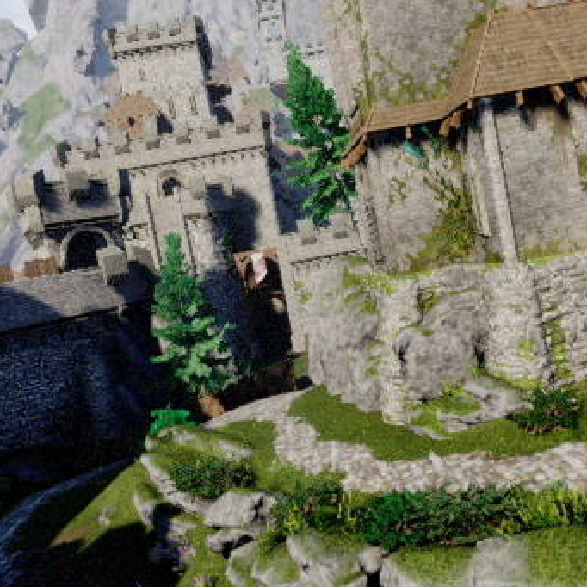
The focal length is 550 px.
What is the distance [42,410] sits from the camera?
32.4 meters

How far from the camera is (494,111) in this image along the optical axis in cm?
1771

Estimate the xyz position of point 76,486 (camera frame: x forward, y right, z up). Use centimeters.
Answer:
(2781, -1036, -918)

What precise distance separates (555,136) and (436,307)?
7129mm

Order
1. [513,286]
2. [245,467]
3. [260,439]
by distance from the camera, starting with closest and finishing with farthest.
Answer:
[513,286], [245,467], [260,439]

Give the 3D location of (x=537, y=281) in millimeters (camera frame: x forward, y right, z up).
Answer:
(17705, 8048, 421)

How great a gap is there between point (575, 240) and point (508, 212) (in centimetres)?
263

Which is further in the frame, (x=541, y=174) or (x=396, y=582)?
(x=541, y=174)

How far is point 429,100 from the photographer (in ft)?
67.5

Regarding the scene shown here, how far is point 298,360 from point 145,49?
43540mm

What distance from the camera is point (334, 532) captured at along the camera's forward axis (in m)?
13.8

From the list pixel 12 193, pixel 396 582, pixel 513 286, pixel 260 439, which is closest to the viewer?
pixel 396 582

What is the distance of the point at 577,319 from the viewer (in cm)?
1765

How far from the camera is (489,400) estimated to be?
662 inches

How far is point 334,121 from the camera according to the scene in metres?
31.6

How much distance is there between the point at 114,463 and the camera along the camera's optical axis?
98.1 ft

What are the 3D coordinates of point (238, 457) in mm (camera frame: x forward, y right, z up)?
(21151, -2005, -6035)

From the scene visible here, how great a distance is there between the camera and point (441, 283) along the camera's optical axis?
20.7 m

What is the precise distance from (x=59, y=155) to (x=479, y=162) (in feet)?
154

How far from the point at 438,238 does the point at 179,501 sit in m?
13.4

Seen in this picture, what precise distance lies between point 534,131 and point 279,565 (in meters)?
15.2

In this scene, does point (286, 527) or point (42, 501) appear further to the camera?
point (42, 501)

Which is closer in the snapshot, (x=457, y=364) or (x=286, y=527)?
(x=286, y=527)
